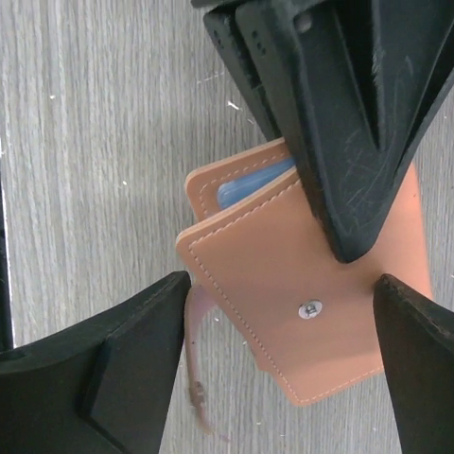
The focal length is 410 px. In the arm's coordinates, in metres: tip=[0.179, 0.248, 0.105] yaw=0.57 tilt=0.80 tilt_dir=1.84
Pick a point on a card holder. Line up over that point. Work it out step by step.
Card holder: at (293, 297)
Going straight down, the gripper lands at: (279, 281)
Offset right in the image ≈ 0.000 m
Offset up in the image ≈ -0.001 m
Image right, in the arm's axes = (cos(yaw), sin(yaw)) = (cos(0.57), sin(0.57)) = (0.842, 0.540)
Image up, in the arm's axes = (-sin(yaw), cos(yaw)) = (-0.540, 0.842)
Move = offset right × image right + offset up × image up = 0.000 × (0.842, 0.540) + (-0.001) × (-0.540, 0.842) = (0.001, -0.001) m
Goal = tip + move = (0.179, 0.248) + (0.001, -0.001) = (0.180, 0.247) m
Distance to move = √(0.001² + (-0.001)²) = 0.001 m
Lined up to begin with (within 0.02 m)? 0.001 < 0.02, so yes
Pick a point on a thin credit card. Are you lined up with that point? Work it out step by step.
Thin credit card: at (235, 189)
Going straight down, the gripper lands at: (279, 281)
Offset right in the image ≈ -0.020 m
Offset up in the image ≈ 0.034 m
Image right, in the arm's axes = (cos(yaw), sin(yaw)) = (cos(0.57), sin(0.57)) = (0.842, 0.540)
Image up, in the arm's axes = (-sin(yaw), cos(yaw)) = (-0.540, 0.842)
Move = offset right × image right + offset up × image up = -0.020 × (0.842, 0.540) + 0.034 × (-0.540, 0.842) = (-0.035, 0.018) m
Goal = tip + move = (0.179, 0.248) + (-0.035, 0.018) = (0.144, 0.266) m
Distance to move = √((-0.035)² + 0.018²) = 0.039 m
Lined up (within 0.02 m)? 0.039 ≥ 0.02, so no
